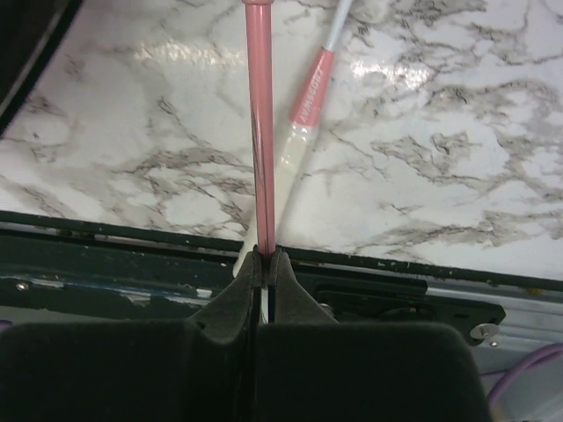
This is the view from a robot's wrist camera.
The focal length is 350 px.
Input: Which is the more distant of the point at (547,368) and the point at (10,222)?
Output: point at (547,368)
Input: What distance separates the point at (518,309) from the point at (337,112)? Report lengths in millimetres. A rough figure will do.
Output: 300
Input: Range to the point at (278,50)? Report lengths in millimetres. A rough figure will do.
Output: 210
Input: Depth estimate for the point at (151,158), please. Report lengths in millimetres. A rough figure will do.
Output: 267
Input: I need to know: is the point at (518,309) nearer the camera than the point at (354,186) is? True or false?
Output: False
